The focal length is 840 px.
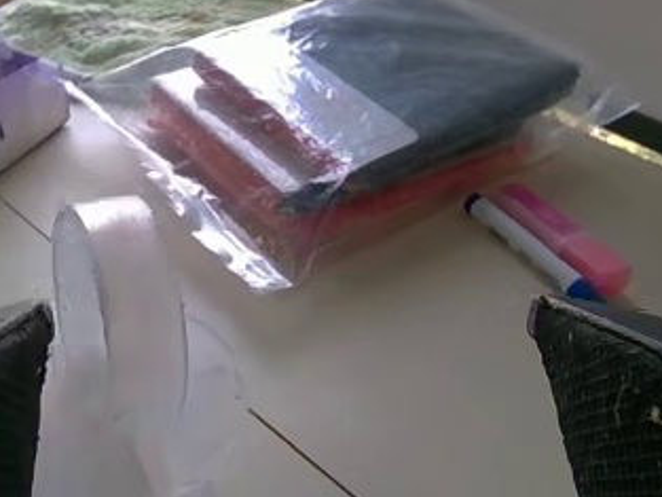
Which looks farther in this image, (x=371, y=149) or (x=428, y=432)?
(x=371, y=149)

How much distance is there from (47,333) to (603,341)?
0.063 metres

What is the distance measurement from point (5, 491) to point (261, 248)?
1.304 feet

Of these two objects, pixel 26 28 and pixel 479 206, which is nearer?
pixel 479 206

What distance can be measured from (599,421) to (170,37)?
68.6 centimetres

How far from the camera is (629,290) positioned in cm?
50.4

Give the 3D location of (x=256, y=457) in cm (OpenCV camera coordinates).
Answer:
(-3.4, 9.5, 37.7)

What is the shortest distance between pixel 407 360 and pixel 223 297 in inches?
4.18

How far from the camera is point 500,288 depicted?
1.624ft

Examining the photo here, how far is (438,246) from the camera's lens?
1.714 feet

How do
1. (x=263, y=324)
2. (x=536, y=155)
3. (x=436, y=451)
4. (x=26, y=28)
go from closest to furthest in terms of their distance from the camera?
(x=436, y=451) → (x=263, y=324) → (x=536, y=155) → (x=26, y=28)

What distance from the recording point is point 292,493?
36.4 centimetres

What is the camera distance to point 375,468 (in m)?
0.380

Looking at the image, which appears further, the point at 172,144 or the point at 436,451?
the point at 172,144

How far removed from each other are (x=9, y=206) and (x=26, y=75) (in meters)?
0.091

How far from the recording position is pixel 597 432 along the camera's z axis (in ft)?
0.291

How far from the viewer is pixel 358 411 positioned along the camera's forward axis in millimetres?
407

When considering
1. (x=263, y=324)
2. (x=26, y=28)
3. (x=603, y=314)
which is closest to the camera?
(x=603, y=314)

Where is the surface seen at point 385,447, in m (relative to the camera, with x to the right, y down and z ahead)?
(0.025, 0.092, 0.390)

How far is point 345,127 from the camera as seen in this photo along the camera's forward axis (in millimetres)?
508

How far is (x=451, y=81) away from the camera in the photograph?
0.565 m

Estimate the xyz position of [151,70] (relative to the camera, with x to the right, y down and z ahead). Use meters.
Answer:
(-0.125, -0.123, 0.576)

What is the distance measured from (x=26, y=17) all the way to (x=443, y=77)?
38.7 centimetres
